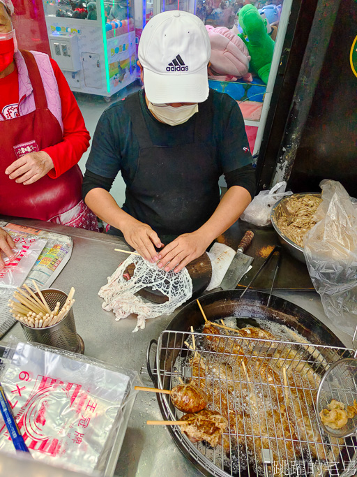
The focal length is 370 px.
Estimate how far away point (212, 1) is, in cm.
168.5
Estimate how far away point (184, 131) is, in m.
1.115
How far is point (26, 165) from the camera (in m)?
1.062
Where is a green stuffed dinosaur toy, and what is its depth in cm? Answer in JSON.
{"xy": [256, 41], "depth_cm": 164.9}
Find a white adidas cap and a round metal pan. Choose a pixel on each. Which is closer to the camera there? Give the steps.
White adidas cap: pixel (175, 58), depth ≈ 89.6 cm
Round metal pan: pixel (253, 311), depth ≈ 98.8 cm
Depths: 89.6 < 98.8
Closer to the camera: white adidas cap
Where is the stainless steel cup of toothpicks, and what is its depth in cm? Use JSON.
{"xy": [47, 317], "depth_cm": 72.3}
